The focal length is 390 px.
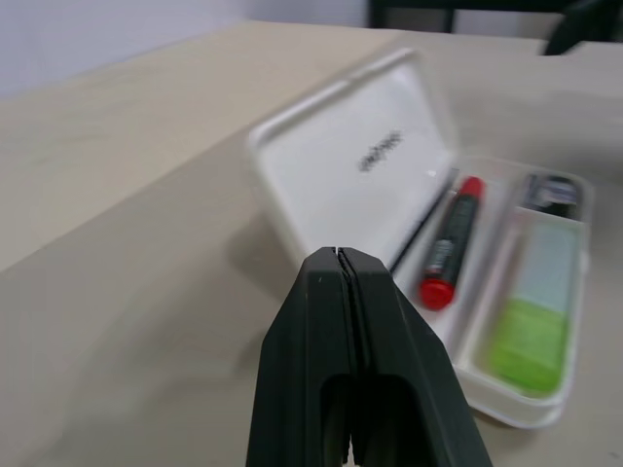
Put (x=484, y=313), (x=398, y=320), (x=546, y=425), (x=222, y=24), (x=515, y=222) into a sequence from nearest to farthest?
(x=398, y=320) → (x=546, y=425) → (x=484, y=313) → (x=515, y=222) → (x=222, y=24)

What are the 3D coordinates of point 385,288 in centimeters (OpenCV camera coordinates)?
(1.4, 1.0, 7.2)

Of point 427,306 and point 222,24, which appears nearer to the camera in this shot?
point 427,306

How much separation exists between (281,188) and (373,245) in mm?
64

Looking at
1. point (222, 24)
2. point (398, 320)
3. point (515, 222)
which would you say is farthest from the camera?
point (222, 24)

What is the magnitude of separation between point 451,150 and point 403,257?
108 mm

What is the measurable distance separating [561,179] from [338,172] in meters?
0.20

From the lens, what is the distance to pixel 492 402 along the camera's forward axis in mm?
152

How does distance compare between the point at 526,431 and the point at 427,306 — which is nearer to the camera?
the point at 526,431

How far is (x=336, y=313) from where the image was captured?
0.220 ft

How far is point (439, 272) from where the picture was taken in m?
0.19

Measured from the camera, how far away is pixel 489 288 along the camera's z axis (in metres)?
0.21

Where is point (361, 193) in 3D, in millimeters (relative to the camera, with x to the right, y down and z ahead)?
(26, -22, 199)

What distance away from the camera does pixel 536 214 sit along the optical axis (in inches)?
9.31

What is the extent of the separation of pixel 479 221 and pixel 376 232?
91mm

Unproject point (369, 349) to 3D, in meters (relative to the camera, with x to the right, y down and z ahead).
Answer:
(0.009, 0.018, 0.061)

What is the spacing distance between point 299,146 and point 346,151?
3.1 centimetres

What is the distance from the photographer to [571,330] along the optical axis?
168 mm

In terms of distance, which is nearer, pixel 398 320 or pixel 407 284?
pixel 398 320

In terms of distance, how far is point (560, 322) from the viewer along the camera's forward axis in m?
0.17

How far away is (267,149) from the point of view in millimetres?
163

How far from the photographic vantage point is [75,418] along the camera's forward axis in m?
0.16

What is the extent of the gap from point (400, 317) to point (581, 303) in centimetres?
18.3
